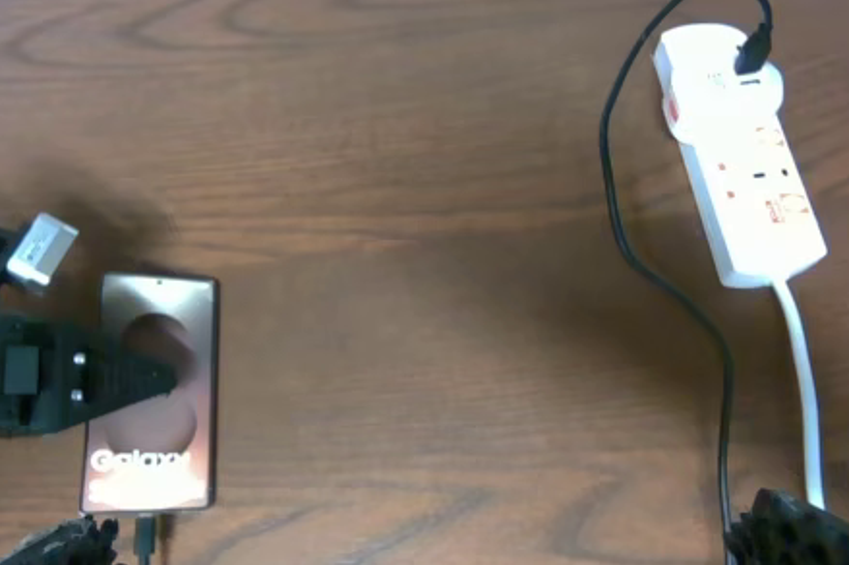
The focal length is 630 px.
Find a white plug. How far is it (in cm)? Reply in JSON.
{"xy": [720, 105], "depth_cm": 40.8}
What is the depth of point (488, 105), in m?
0.493
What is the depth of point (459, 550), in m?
0.382
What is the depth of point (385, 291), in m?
0.447
